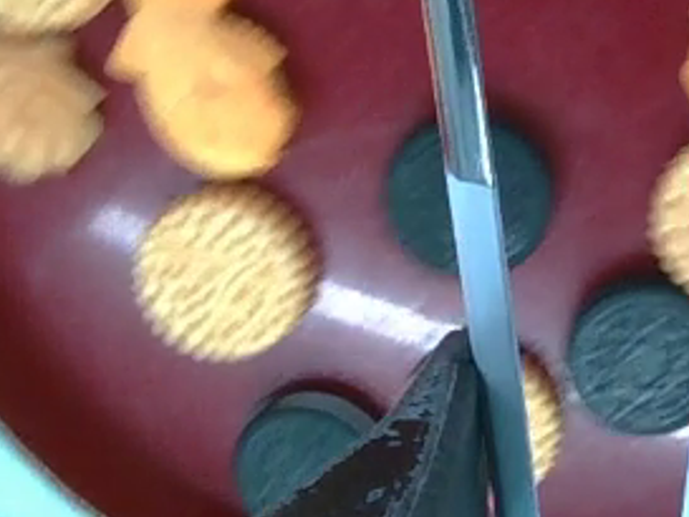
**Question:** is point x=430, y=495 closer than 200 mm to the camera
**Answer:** yes

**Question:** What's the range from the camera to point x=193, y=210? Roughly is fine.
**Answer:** ~314 mm

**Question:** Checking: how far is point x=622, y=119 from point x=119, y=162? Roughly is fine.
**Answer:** ~140 mm

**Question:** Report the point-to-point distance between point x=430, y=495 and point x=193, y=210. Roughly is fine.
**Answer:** ~233 mm

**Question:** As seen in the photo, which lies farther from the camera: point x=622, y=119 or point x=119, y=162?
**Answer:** point x=119, y=162

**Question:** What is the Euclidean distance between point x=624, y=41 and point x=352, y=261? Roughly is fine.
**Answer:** ~99 mm

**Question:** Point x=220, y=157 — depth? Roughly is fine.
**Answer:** ~304 mm

